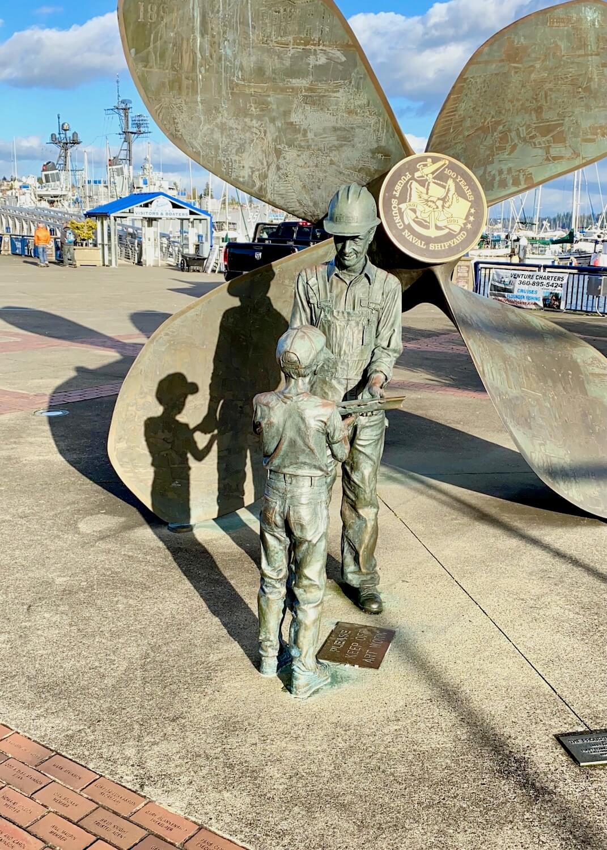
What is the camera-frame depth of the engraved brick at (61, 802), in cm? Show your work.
Edges: (42, 788), (87, 815)
Real size across the line of sight ≈ 17.0 cm
Apparent size = sqrt((87 - 42)^2 + (815 - 788)^2) = 52 px
Focal length ≈ 830 px
Distance from the camera = focal length * real size / apparent size = 830 * 17.0 / 52 = 271.3 cm
